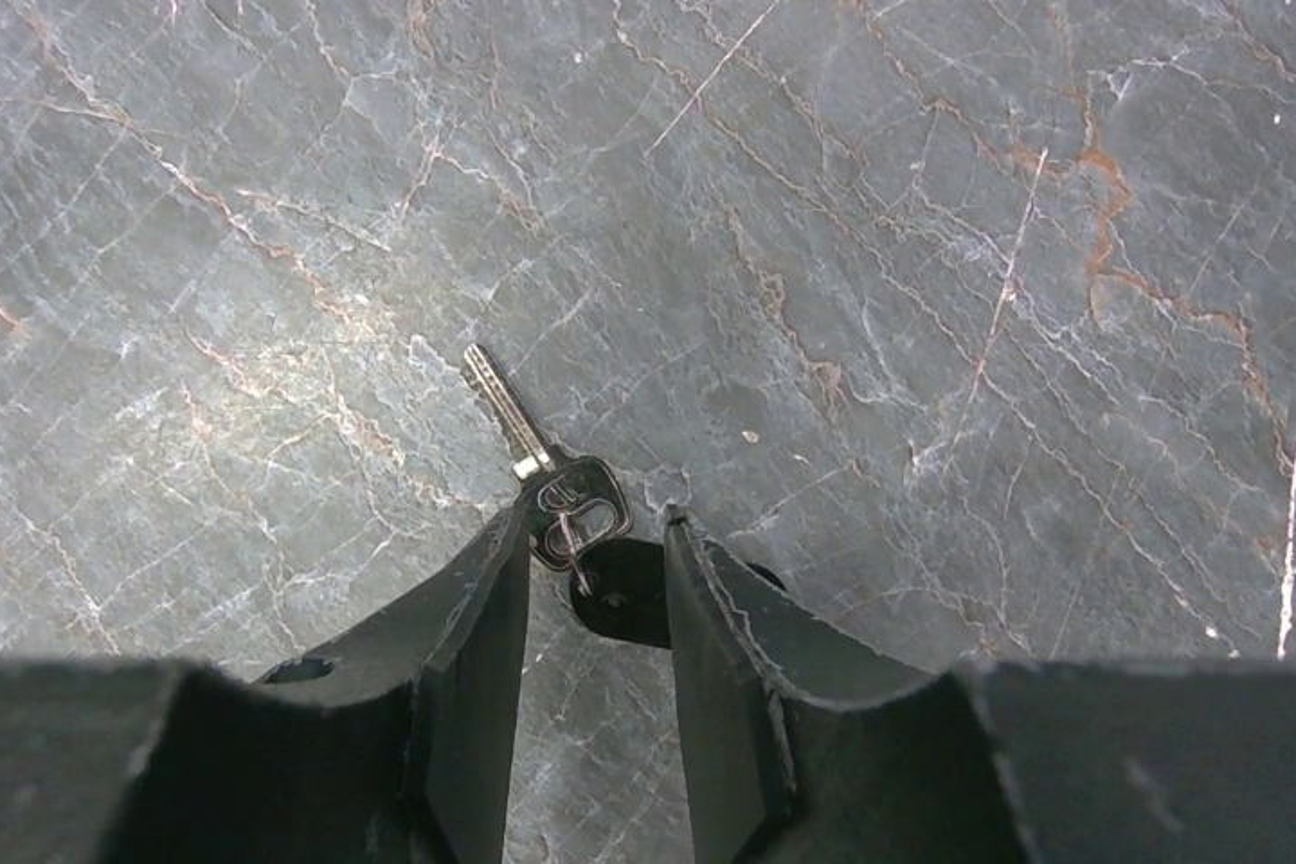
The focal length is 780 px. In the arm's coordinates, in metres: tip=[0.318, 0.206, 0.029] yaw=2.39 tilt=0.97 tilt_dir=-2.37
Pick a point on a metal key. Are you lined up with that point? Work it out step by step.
Metal key: at (567, 481)
Spot straight below the gripper: (591, 519)
Error right in the picture ≈ -0.005 m
Error up in the picture ≈ 0.008 m
Picture right, in the arm's axes = (cos(yaw), sin(yaw)) = (cos(2.39), sin(2.39)) = (-0.731, 0.683)
Picture up, in the arm's axes = (-sin(yaw), cos(yaw)) = (-0.683, -0.731)
Move = error right · picture right + error up · picture up = -0.005 · (-0.731, 0.683) + 0.008 · (-0.683, -0.731) = (-0.002, -0.009) m
New position = tip + move = (0.318, 0.206) + (-0.002, -0.009) = (0.316, 0.197) m
Length of the move = √((-0.002)² + (-0.009)²) = 0.009 m
Lined up (within 0.02 m)? 0.009 < 0.02, so yes
